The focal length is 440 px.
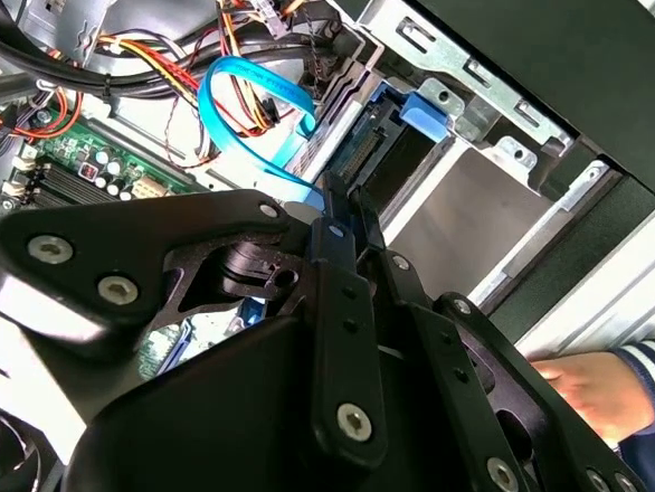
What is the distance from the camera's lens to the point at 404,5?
0.412ft

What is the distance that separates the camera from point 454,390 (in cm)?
8.0

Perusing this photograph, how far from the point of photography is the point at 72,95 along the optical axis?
0.27 metres

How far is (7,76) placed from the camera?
22.7 cm

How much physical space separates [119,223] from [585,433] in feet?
0.34

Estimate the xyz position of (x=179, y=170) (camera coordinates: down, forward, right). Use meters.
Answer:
(-0.052, 0.303, -0.103)

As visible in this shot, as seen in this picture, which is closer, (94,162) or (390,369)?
(390,369)

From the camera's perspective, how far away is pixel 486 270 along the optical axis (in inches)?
6.94

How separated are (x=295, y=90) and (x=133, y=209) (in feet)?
0.41

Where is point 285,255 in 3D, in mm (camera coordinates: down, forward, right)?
(2, 111, -11)

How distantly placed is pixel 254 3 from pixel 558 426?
0.13m

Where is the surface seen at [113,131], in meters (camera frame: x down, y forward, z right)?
(-0.077, 0.291, -0.144)

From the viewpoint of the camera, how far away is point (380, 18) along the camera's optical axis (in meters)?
0.13

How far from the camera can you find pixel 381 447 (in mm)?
64

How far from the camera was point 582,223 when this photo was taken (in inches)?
6.15

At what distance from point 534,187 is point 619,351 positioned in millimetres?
330

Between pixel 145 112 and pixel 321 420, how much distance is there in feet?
0.92

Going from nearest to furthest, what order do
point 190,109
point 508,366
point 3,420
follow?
point 508,366 < point 190,109 < point 3,420

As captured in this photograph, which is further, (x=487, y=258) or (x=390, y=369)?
(x=487, y=258)

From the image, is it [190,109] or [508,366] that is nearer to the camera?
[508,366]

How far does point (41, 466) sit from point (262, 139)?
0.29 m

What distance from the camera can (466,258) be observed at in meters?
0.20

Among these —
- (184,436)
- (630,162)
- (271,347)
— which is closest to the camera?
(184,436)
